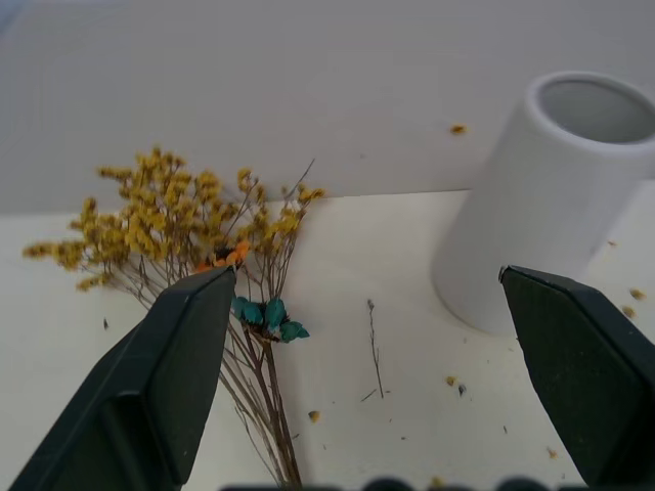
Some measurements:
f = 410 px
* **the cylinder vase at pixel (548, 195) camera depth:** 176mm
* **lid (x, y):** not found
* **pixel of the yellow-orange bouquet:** (195, 230)
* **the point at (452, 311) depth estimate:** 267mm
